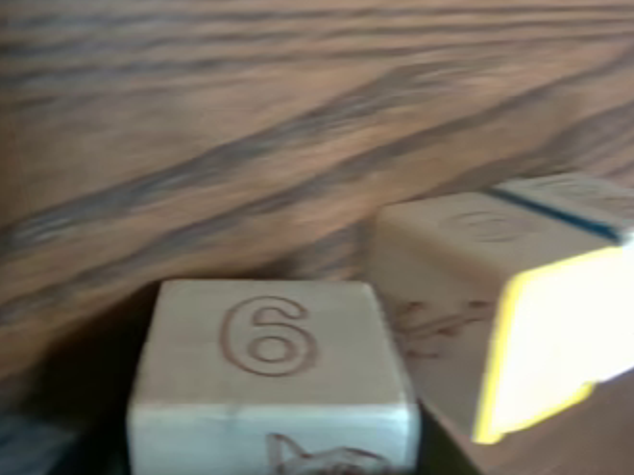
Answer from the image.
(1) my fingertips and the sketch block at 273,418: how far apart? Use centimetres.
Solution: 2.8 centimetres.
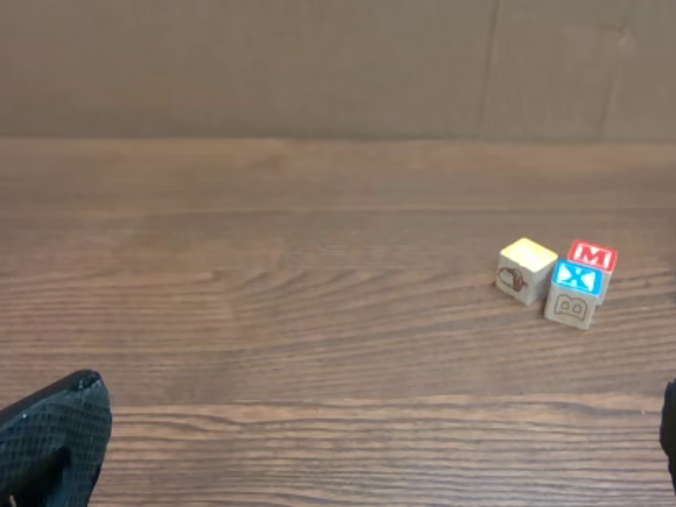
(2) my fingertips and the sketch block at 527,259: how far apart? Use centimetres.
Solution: 29.3 centimetres.
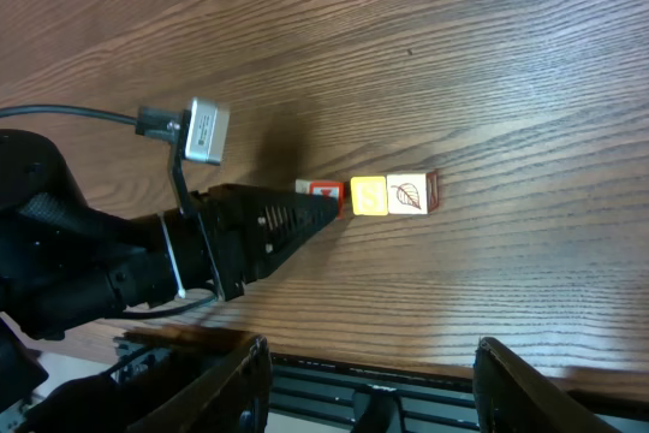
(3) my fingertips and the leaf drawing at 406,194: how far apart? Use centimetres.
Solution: 19.9 centimetres.
